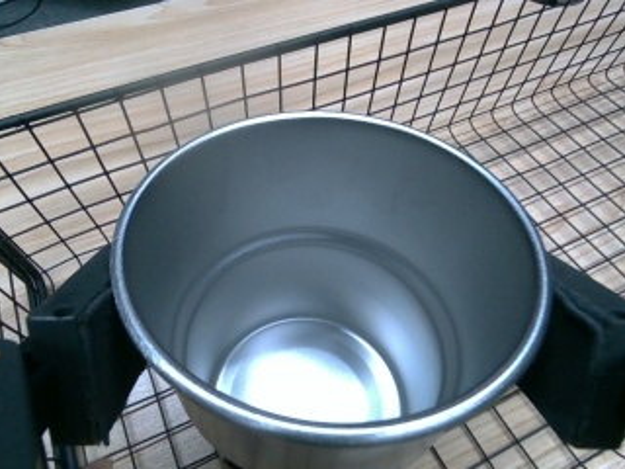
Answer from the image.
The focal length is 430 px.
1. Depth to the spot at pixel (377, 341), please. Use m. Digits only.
0.124
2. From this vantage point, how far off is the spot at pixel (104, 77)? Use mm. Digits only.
230
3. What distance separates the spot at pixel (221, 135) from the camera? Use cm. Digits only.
8.5
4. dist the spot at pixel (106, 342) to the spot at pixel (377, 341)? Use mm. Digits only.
79
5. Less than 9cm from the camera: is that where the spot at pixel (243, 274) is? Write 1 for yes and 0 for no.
0
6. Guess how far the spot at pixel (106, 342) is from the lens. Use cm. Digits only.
6.6
